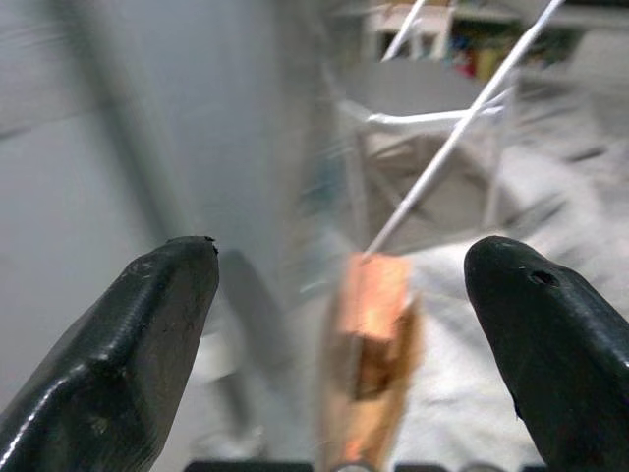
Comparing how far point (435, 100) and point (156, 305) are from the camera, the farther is point (435, 100).
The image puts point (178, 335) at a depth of 3.0in.
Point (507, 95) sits 34.3in from the camera.
